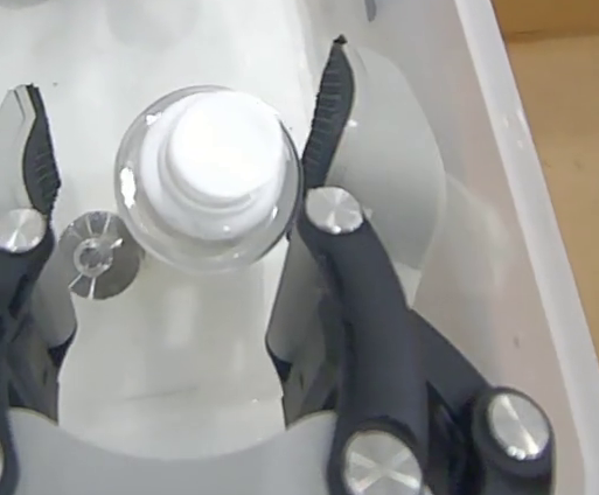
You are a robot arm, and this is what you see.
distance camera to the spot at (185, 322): 21.1 cm.
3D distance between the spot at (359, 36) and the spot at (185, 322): 11.8 cm.
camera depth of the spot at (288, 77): 21.6 cm.
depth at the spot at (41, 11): 19.6 cm.
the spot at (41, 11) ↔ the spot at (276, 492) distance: 20.1 cm.
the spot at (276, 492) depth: 6.6 cm.
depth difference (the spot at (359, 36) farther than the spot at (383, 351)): 10.3 cm.
